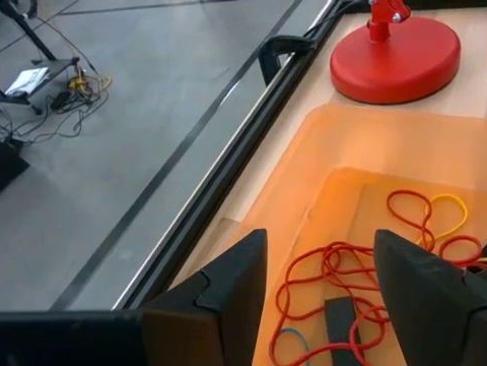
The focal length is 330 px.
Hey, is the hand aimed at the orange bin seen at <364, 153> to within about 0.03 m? no
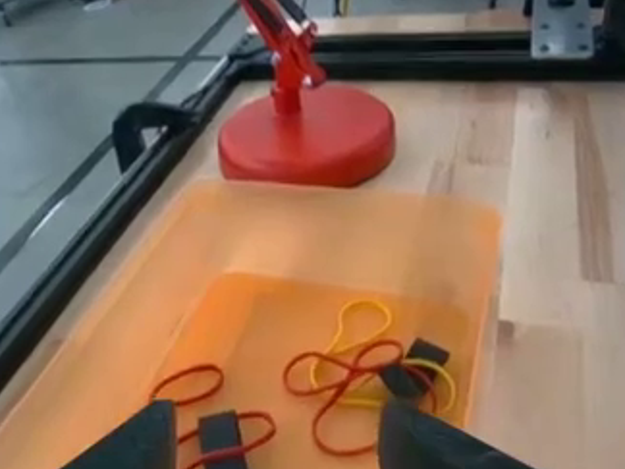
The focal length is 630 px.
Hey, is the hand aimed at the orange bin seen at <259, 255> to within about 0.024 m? no
